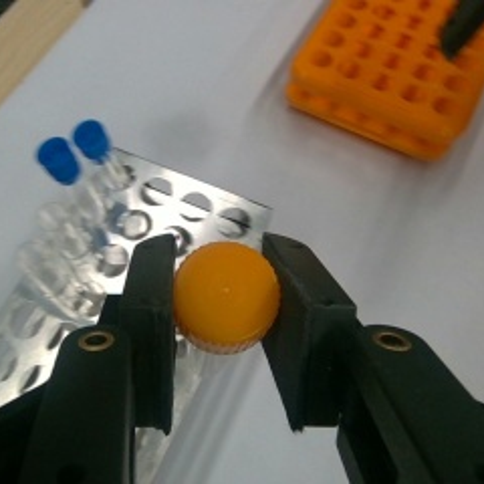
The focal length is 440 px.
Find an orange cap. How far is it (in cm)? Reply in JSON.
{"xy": [226, 283], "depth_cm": 8.8}
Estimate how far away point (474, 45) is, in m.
0.314
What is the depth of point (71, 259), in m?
0.229
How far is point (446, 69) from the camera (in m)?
0.303
